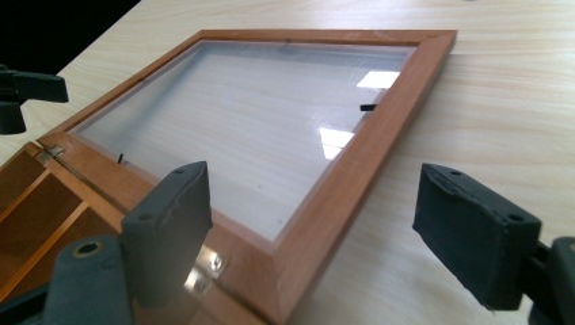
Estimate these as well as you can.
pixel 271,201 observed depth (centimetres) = 17.9
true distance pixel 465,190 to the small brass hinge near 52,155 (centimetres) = 25.1
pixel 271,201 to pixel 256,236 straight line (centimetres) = 2.3
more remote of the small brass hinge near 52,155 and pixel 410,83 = small brass hinge near 52,155
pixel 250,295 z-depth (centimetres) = 8.5
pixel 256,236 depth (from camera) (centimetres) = 16.7
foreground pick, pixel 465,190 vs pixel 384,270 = pixel 465,190
